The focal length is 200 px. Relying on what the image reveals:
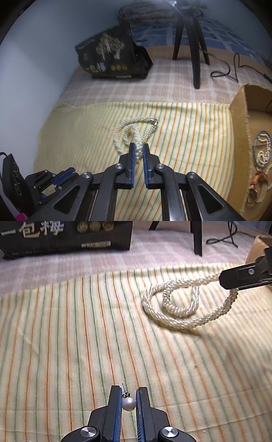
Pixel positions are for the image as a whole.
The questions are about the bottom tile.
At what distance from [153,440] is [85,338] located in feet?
0.426

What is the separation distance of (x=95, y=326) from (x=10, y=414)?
11.4 centimetres

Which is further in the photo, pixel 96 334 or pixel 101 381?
pixel 96 334

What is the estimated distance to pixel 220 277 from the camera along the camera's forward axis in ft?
0.580

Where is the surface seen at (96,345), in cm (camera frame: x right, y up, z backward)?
(-3.6, -1.2, -18.3)

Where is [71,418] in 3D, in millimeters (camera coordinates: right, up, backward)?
(-47, -64, -135)

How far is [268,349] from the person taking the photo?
196 millimetres

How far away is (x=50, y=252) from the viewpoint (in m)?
0.298

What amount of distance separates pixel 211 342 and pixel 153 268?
5.21 inches

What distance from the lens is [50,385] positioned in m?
0.150

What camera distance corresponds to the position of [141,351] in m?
0.183

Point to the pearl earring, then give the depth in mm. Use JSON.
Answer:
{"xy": [128, 403], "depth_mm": 116}

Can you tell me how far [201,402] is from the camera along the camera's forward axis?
0.502ft

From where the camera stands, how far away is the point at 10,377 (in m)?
0.149

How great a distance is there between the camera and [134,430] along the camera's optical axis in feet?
0.445

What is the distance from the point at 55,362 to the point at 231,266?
0.994ft

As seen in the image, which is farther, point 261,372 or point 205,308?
point 205,308

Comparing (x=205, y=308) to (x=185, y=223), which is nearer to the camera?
(x=205, y=308)
